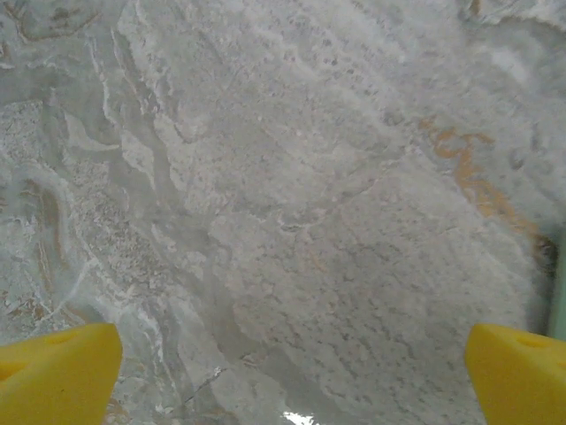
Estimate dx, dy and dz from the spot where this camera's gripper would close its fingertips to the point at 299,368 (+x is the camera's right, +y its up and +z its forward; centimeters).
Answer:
(0.3, -2.4, 3.8)

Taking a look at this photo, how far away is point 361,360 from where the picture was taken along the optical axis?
0.127 metres

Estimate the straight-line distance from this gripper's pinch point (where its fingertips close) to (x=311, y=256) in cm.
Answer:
4.8

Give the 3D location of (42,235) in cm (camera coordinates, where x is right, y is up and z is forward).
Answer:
(-11.9, -1.1, 16.6)

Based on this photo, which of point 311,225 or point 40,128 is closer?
point 311,225

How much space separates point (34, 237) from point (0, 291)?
0.030 m

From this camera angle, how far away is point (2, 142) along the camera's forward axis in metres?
0.181

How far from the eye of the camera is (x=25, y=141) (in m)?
0.178

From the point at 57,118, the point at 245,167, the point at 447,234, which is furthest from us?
the point at 57,118

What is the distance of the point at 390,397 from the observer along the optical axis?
0.123 metres

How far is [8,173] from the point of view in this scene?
0.580ft

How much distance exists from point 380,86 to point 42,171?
16.7cm

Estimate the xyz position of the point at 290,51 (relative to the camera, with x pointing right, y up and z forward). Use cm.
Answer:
(0.1, 7.2, 15.4)

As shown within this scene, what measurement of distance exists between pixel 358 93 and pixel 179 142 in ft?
0.269

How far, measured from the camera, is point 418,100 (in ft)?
0.453

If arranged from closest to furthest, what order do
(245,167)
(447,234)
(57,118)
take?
(447,234), (245,167), (57,118)

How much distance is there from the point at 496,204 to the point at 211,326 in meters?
0.119

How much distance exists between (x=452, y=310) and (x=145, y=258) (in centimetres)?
12.6

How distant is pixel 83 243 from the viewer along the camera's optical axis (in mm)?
160

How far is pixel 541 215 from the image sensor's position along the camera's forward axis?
0.401ft

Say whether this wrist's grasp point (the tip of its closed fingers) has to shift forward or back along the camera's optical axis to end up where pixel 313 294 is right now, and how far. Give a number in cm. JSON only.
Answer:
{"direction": "forward", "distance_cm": 4.2}

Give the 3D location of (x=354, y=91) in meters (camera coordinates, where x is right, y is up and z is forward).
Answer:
(0.028, 0.051, 0.144)

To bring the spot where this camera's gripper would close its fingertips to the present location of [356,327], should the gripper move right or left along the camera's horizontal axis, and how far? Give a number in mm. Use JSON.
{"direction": "right", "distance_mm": 25}

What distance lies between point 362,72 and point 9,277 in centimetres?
19.0

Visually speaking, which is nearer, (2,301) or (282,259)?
(282,259)

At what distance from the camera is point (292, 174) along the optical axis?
0.144 meters
